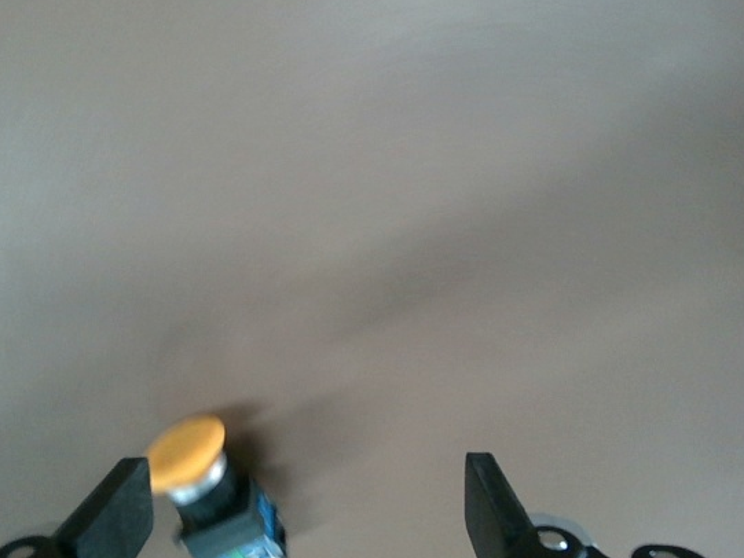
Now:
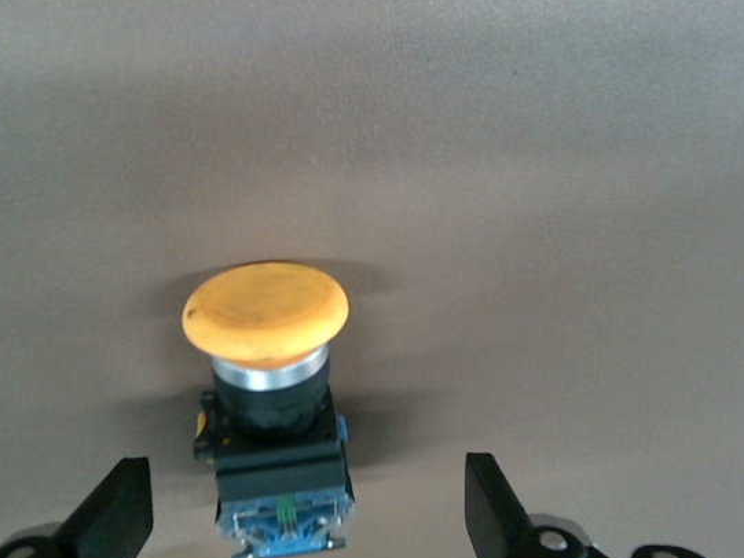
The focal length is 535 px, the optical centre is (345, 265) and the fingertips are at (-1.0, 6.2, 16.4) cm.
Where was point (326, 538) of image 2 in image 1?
out of view
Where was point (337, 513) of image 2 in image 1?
[273, 556]
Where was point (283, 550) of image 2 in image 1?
out of view
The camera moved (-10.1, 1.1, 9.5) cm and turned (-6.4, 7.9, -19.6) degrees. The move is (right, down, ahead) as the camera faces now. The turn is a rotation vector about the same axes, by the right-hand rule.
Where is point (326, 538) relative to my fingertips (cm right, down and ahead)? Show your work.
Match in image 1: out of view, so can't triangulate
Estimated depth ≈ 15.1 cm
Right of the camera = (x - centre x) · depth / focal length = (326 - 345) · 15.1 / 535 = -0.5 cm
Down from the camera = (y - centre y) · depth / focal length = (538 - 265) · 15.1 / 535 = 7.7 cm
Offset = (right, down, depth) - fingertips = (-0.5, 7.7, 15.1) - (-1.0, 6.2, 16.4) = (0.5, 1.5, -1.3) cm
Would the fingertips close on that exact spot? maybe
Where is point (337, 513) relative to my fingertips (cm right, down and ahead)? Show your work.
Match in image 1: (273, 556)
Lens distortion: small
With the camera's turn undone = (273, 556) rotated by (6.4, -7.9, 19.6) degrees = (119, 441)
Shift in x = 119 - 337 = -218 px
Pixels from centre = 119 - 345 = -226 px
Depth = (focal length · move right - pixels from centre · move ahead) / shift = (535 · (-10.1) - (-226) · 9.5) / (-218) = (-5403.5 - (-2147)) / (-218) = -3256.5 / (-218) = 14.9 cm
Right of the camera = (x - centre x) · depth / focal length = (337 - 345) · 14.9 / 535 = -0.2 cm
Down from the camera = (y - centre y) · depth / focal length = (513 - 265) · 14.9 / 535 = 6.9 cm
Offset = (right, down, depth) - fingertips = (-0.2, 6.9, 14.9) - (-1.0, 6.2, 16.4) = (0.8, 0.7, -1.5) cm
Would the fingertips close on that exact spot? yes
